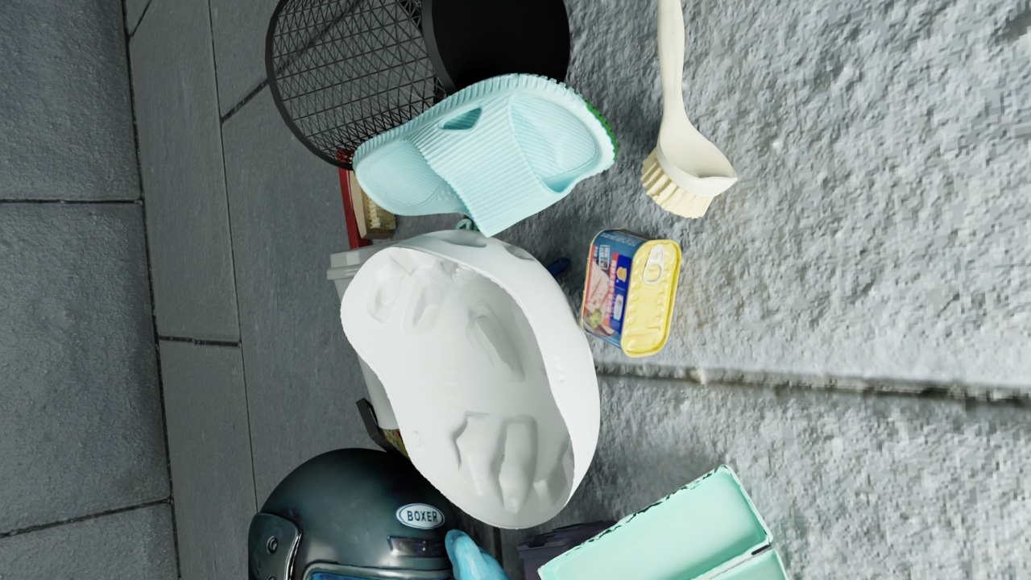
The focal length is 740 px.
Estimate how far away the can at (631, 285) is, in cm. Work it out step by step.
Edge pixels: (646, 238), (626, 355)
Actual span across the line of sight ≈ 10.0 cm
Apparent span = √((646 - 626)² + (355 - 238)²) = 119 px
Distance from the camera = focal length × actual span / apparent span = 740 × 10.0 / 119 = 62.2 cm
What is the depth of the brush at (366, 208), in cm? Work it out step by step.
Edge pixels: (352, 171), (369, 240)
Actual span across the line of sight ≈ 9.7 cm
Apparent span = √((369 - 352)² + (240 - 171)²) = 71 px
Distance from the camera = focal length × actual span / apparent span = 740 × 9.7 / 71 = 101.1 cm
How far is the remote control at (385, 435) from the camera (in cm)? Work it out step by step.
Edge pixels: (356, 406), (409, 457)
Actual span across the line of sight ≈ 9.7 cm
Apparent span = √((409 - 356)² + (457 - 406)²) = 74 px
Distance from the camera = focal length × actual span / apparent span = 740 × 9.7 / 74 = 97.0 cm
